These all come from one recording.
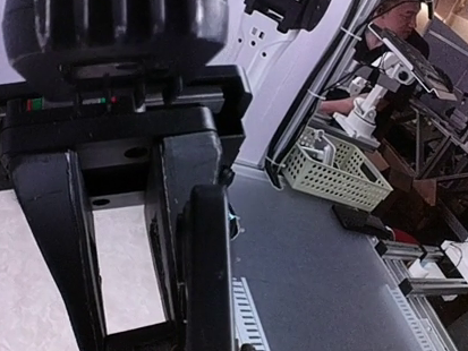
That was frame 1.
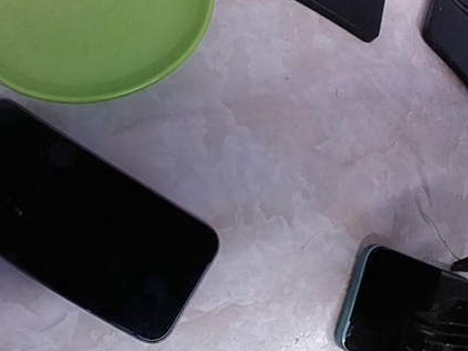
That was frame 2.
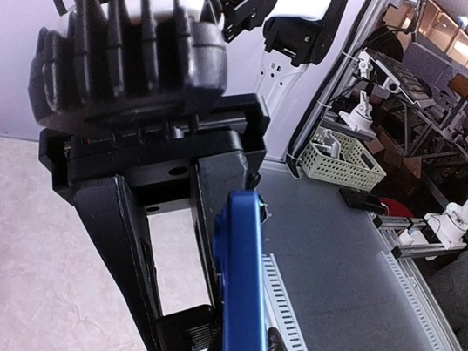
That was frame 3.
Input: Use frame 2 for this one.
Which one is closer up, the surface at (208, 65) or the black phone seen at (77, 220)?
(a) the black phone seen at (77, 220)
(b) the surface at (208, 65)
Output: (a) the black phone seen at (77, 220)
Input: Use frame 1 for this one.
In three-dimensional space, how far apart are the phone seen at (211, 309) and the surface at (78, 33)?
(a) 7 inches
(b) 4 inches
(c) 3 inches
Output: (c) 3 inches
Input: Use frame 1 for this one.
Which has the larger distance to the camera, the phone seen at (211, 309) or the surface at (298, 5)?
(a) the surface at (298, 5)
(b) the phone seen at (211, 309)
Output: (a) the surface at (298, 5)
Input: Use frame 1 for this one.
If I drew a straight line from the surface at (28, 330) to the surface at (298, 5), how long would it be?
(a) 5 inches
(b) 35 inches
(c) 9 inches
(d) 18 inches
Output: (d) 18 inches
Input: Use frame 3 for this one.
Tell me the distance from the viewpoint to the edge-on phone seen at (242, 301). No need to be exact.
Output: 2 inches.
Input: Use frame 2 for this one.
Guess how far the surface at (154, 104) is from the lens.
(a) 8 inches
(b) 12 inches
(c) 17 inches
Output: (a) 8 inches
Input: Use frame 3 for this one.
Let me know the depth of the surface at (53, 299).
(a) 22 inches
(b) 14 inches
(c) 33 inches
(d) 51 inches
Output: (b) 14 inches
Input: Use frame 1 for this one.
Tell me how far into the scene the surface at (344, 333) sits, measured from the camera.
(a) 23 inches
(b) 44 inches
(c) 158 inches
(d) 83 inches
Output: (a) 23 inches
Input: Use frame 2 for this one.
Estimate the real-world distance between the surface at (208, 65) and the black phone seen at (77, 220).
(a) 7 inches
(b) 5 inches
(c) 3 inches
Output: (b) 5 inches
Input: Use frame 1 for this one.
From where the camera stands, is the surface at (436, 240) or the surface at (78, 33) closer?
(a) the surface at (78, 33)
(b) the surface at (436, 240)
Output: (a) the surface at (78, 33)
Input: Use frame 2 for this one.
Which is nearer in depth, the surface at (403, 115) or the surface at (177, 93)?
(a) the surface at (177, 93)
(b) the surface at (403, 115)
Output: (a) the surface at (177, 93)
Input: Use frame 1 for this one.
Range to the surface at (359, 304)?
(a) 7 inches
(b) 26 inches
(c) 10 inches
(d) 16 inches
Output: (b) 26 inches
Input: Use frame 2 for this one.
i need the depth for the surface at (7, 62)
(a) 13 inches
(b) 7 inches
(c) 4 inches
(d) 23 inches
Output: (b) 7 inches
